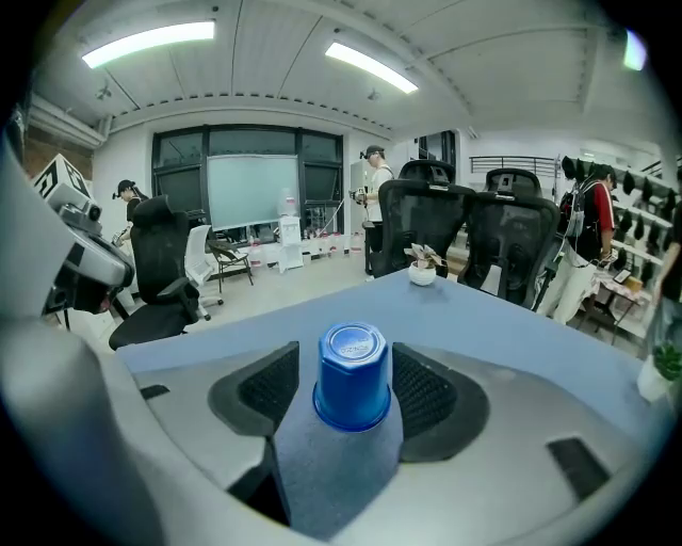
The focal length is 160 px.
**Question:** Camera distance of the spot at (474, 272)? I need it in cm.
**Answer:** The depth is 84.1 cm.

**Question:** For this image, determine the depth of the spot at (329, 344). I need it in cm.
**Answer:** It's 10.3 cm away.

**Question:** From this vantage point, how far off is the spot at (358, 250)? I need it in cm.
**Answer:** Its depth is about 300.9 cm.

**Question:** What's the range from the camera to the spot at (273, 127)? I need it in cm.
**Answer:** Somewhere near 229.0 cm.

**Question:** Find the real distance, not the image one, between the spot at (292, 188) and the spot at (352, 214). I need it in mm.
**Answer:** It's about 1297 mm.

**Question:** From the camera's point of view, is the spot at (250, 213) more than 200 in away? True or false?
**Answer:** false

